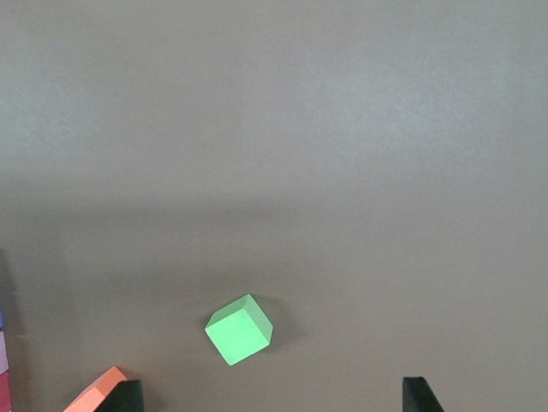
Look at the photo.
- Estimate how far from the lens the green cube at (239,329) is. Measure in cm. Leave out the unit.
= 55
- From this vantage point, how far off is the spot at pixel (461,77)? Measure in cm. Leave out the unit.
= 55
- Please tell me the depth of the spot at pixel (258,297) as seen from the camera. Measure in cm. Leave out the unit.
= 61
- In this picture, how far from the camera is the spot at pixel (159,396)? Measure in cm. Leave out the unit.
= 64
